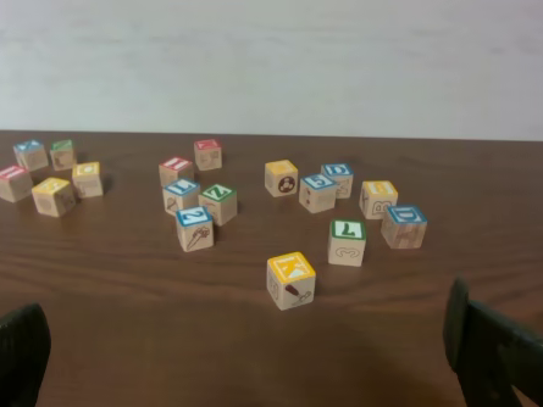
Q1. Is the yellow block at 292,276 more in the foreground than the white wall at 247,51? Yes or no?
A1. yes

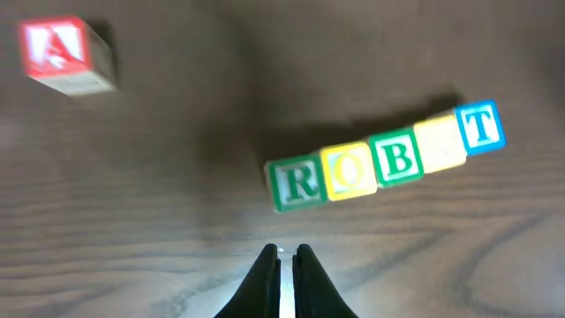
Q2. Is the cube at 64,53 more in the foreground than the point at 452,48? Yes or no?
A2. yes

